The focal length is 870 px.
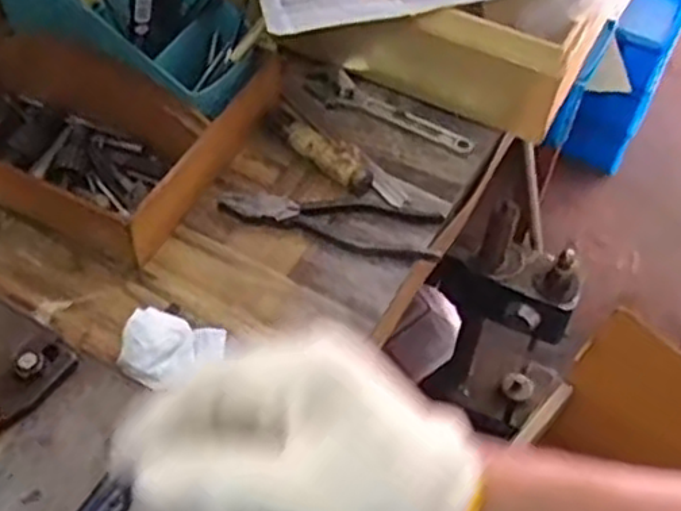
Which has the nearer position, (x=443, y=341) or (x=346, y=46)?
(x=346, y=46)

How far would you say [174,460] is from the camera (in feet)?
1.103

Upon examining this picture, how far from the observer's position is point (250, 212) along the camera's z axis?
0.608 meters

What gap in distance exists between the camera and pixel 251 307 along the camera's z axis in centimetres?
56.9

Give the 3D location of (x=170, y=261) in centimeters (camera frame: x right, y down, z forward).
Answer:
(-11.5, 0.4, 58.9)

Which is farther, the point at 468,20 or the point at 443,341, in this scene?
the point at 443,341

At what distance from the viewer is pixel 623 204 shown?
1662mm

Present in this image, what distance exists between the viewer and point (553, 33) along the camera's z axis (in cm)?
61.8

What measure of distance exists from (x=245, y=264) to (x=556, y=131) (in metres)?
0.635

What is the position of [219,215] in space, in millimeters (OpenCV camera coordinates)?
(-85, -28, 612)

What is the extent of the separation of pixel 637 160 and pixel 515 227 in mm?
733

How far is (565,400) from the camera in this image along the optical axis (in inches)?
34.95

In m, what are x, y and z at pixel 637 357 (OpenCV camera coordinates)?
(0.274, 0.094, 0.805)

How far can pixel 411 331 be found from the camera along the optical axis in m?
1.276

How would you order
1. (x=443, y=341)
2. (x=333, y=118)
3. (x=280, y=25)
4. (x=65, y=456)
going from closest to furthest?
(x=65, y=456), (x=280, y=25), (x=333, y=118), (x=443, y=341)

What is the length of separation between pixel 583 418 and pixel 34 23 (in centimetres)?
64.9

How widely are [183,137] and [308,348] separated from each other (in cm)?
28.1

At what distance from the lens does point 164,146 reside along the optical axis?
61.8cm

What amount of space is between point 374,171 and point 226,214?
11.5 centimetres

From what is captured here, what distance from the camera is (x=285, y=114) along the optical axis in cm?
66.1

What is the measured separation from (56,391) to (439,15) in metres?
0.365

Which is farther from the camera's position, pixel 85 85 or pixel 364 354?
pixel 85 85

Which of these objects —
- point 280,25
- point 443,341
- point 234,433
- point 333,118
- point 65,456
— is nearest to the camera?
point 234,433
